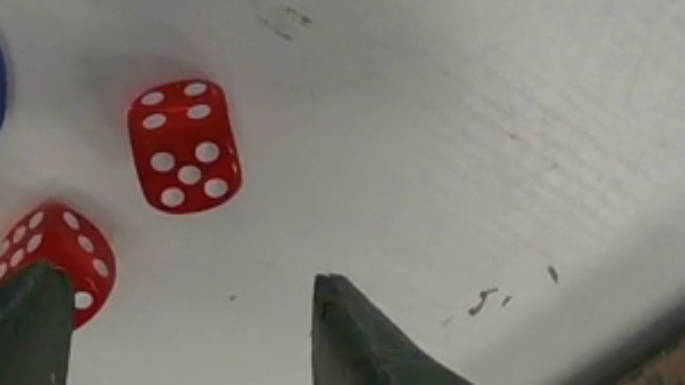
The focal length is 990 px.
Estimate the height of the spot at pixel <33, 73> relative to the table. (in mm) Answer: Approximately 0 millimetres
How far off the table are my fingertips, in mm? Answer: Approximately 41 millimetres
